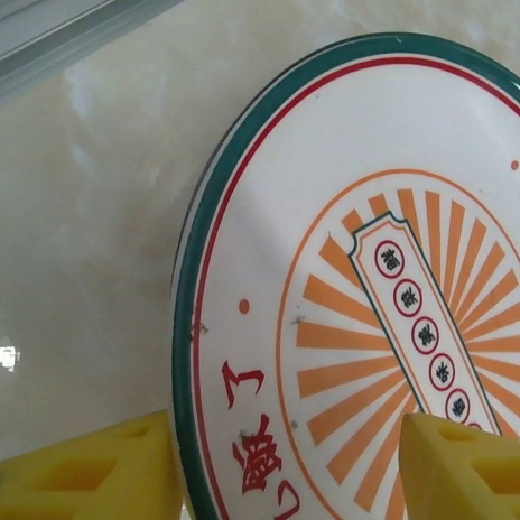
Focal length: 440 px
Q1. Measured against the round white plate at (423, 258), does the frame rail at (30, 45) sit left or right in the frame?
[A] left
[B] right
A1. A

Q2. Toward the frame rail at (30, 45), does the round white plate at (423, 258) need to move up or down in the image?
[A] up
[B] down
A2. A

